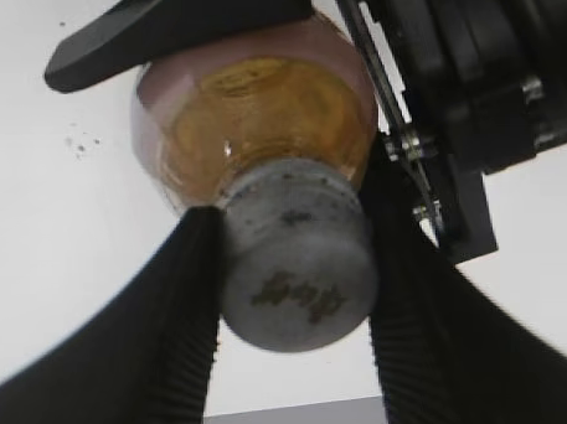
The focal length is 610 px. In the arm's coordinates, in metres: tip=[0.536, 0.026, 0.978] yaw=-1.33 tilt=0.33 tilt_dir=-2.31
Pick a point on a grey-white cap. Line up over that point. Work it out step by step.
Grey-white cap: pixel (299, 272)
Where the gripper would land: (298, 258)
Gap right in the image ~ -0.003 m
Gap up in the image ~ 0.014 m, after correcting for the viewing angle (in raw pixels, the point is below the landing spot)
Image right, in the arm's axes = (cos(yaw), sin(yaw)) = (cos(-1.33), sin(-1.33)) = (0.238, -0.971)
Image up, in the arm's axes = (-sin(yaw), cos(yaw)) = (0.971, 0.238)
Move = gap right * image right + gap up * image up = -0.003 * (0.238, -0.971) + 0.014 * (0.971, 0.238) = (0.013, 0.006) m
Goal = tip + move = (0.536, 0.026) + (0.013, 0.006) = (0.549, 0.032) m
Length of the move = sqrt(0.013**2 + 0.006**2) = 0.014 m
Lined up to begin with (within 0.02 m)? 0.014 < 0.02, so yes
